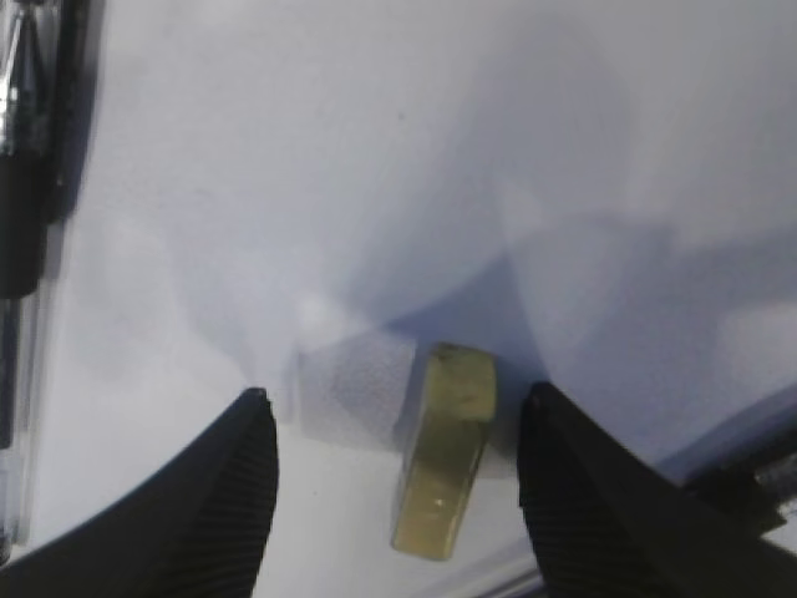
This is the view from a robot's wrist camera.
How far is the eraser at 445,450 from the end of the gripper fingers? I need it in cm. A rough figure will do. 2
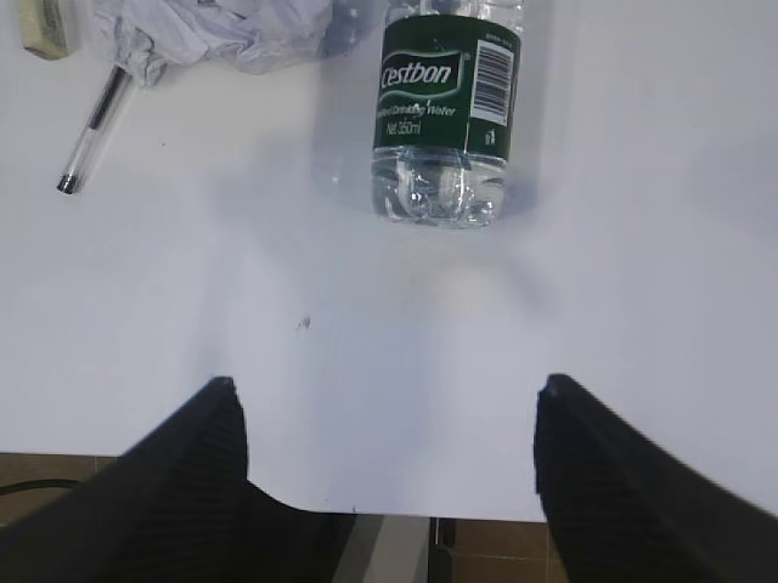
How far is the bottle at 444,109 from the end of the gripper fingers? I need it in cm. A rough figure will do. 15
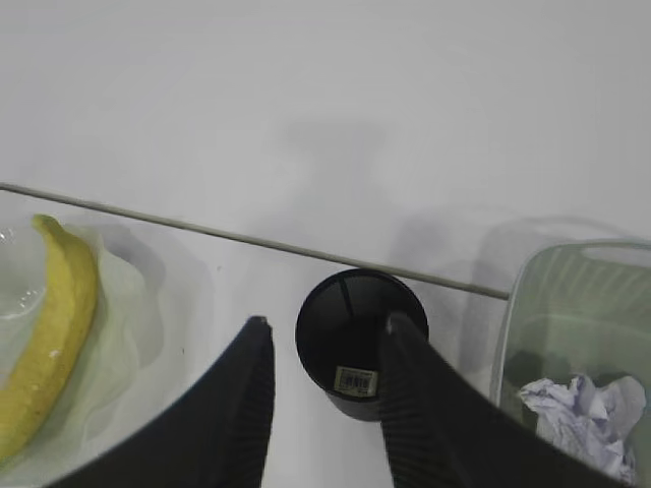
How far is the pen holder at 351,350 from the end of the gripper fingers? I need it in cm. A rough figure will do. 29
